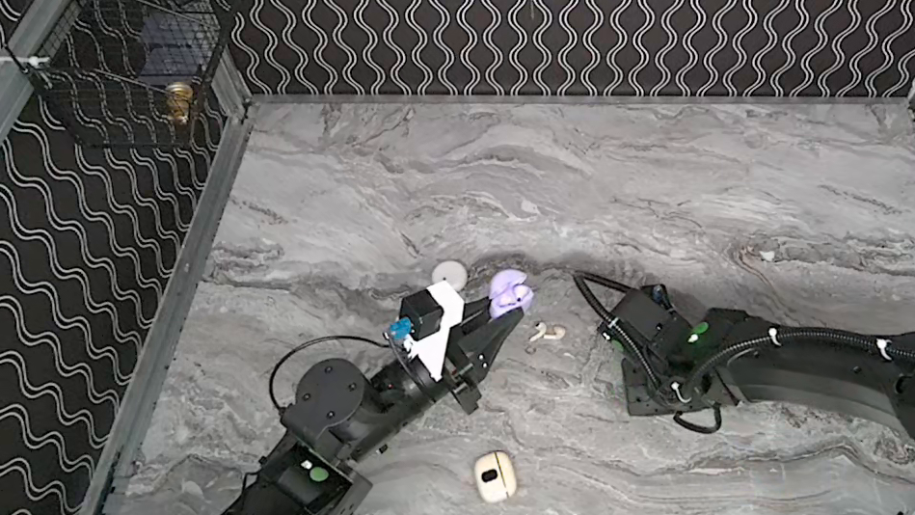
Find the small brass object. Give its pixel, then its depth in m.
(176, 93), 0.837 m
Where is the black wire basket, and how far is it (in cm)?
(135, 29), 96.2 cm
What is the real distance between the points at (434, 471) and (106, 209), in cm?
52.6
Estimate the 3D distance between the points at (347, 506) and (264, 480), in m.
0.074
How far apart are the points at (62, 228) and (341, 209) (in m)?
0.362
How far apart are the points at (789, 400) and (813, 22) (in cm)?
74.0
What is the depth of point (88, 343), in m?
0.870
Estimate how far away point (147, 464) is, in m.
0.856
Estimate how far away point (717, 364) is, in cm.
62.1
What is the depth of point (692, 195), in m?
1.106
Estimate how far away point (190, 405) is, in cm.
89.9
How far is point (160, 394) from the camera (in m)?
0.918
